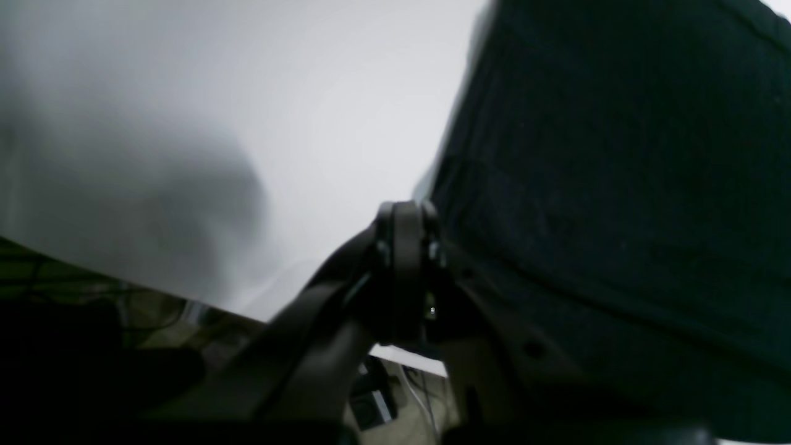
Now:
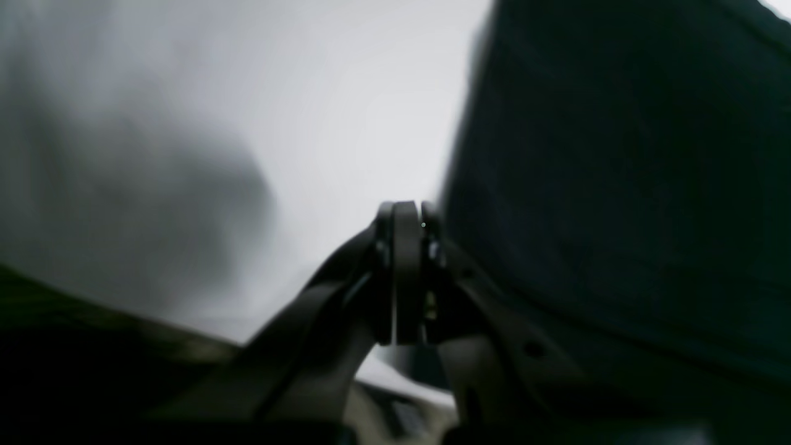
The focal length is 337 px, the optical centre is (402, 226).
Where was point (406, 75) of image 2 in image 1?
[409, 52]
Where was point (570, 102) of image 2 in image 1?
[571, 86]
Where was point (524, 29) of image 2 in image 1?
[528, 12]
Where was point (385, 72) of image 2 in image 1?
[387, 47]
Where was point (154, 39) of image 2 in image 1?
out of view
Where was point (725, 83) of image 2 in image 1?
[720, 73]
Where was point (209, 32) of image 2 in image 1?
out of view
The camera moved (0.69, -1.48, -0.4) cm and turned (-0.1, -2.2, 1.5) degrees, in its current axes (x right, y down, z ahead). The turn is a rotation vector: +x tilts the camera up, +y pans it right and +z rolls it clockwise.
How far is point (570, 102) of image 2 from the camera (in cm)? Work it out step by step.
Same point in image 1: (571, 86)
Lens distortion: small
Corrected for the turn = (571, 86) rotated by (0.1, 2.2, -1.5) degrees = (584, 78)
Shift in y = 78 - 102 = -24 px
Pixels from centre = 78 - 226 = -148 px
Depth = (focal length · move down - pixels from centre · move ahead) / shift = (337 · (-1.48) - (-148) · (-0.4)) / (-24) = (-498.76 - 59.2) / (-24) = -557.96 / (-24) = 23.2 cm
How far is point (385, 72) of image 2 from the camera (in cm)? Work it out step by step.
Same point in image 1: (387, 47)
Lens distortion: small
Corrected for the turn = (387, 47) rotated by (0.1, 2.2, -1.5) degrees = (395, 47)
Shift in y = 47 - 72 = -25 px
Pixels from centre = 47 - 226 = -179 px
Depth = (focal length · move down - pixels from centre · move ahead) / shift = (337 · (-1.48) - (-179) · (-0.4)) / (-25) = (-498.76 - 71.6) / (-25) = -570.36 / (-25) = 22.8 cm
